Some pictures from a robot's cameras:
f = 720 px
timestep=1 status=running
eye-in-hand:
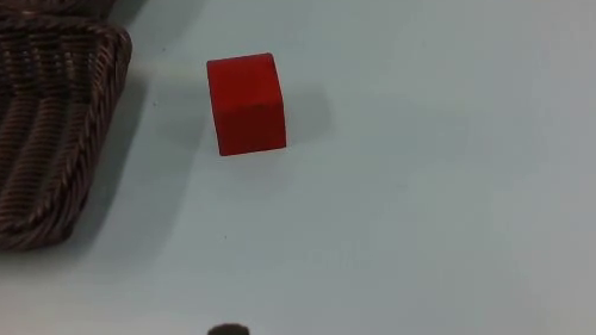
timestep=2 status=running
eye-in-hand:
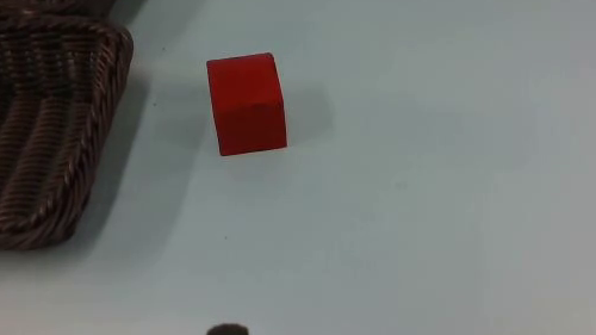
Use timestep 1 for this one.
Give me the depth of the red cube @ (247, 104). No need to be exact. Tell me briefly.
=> Roughly 48 cm.
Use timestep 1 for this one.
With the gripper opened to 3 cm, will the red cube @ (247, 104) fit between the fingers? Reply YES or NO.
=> NO
